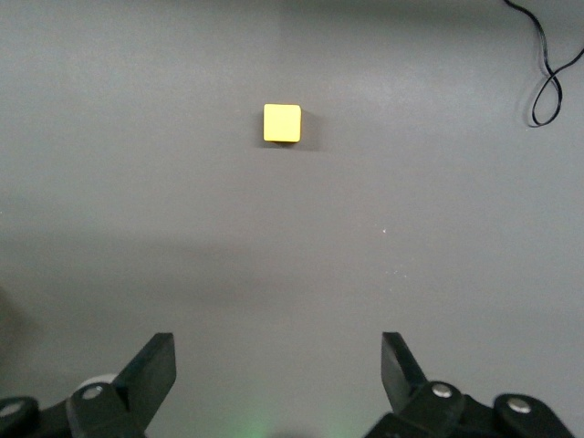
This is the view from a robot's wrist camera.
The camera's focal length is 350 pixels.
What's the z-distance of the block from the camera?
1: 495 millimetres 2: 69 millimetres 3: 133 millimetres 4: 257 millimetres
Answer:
1
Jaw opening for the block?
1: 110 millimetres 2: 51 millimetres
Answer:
2
